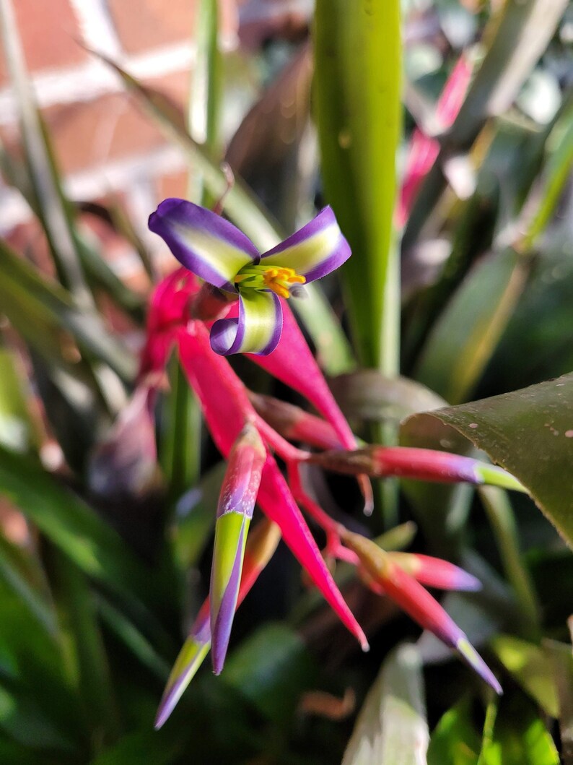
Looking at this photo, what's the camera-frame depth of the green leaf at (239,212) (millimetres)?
Approximately 223 millimetres.

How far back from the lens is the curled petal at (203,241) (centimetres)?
Approximately 13.4 centimetres.

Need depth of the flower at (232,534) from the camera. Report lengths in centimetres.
Approximately 14.3 centimetres.

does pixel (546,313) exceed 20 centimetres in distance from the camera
Yes.

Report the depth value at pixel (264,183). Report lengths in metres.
Approximately 0.289 metres.

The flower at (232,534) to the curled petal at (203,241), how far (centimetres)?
Approximately 5.5 centimetres.

